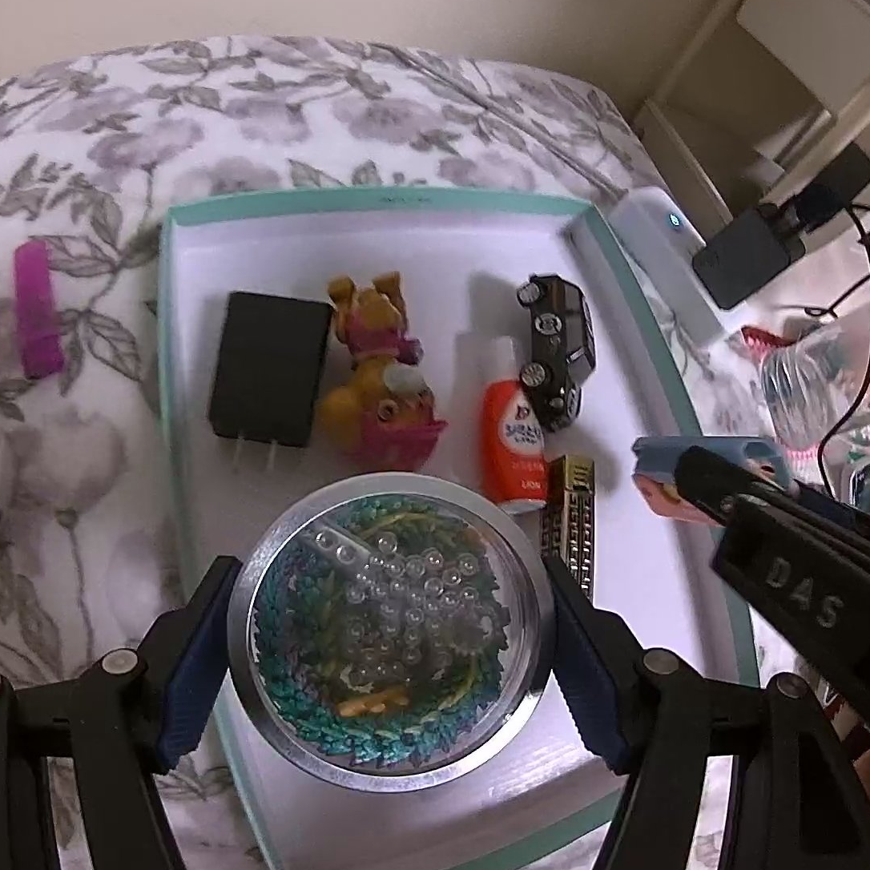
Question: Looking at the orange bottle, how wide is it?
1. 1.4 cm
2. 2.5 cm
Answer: 2

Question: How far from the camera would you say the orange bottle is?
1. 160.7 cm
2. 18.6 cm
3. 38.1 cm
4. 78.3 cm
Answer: 2

